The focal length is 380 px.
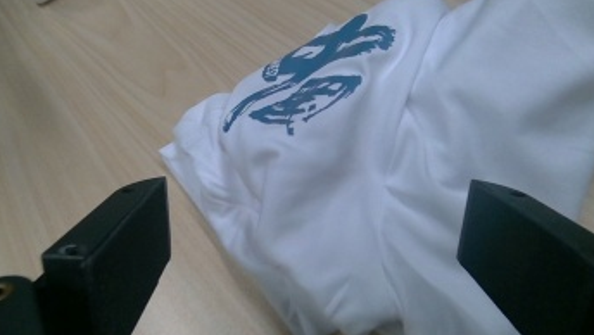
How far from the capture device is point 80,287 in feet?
0.192

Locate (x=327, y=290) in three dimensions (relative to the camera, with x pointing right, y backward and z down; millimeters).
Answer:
(9, -116, 38)

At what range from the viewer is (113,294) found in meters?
0.066

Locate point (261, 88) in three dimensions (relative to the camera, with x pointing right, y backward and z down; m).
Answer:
(-0.015, -0.157, -0.033)

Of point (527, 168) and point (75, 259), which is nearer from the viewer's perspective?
point (75, 259)

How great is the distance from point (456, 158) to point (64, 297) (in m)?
0.118

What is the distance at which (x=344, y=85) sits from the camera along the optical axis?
13.8 centimetres

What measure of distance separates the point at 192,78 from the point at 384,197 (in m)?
0.145

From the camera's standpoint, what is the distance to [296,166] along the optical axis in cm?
12.5

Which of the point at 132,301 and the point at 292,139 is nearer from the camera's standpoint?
the point at 132,301

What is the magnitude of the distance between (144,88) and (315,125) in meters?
0.142

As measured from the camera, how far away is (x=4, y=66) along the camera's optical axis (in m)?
0.261

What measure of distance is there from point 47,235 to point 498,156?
19.8 cm

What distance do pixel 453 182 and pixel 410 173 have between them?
1.4cm

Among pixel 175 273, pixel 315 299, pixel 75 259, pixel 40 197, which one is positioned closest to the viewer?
pixel 75 259

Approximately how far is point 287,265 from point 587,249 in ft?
0.254

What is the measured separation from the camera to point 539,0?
11.9 cm

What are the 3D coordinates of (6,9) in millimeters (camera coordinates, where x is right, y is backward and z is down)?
(-250, -307, -136)

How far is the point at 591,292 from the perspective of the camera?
0.063m

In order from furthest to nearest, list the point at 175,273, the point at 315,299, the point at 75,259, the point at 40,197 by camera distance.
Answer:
the point at 40,197, the point at 175,273, the point at 315,299, the point at 75,259

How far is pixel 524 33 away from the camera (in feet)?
0.395

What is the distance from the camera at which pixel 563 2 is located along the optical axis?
11.7 centimetres

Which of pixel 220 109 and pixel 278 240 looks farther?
pixel 220 109
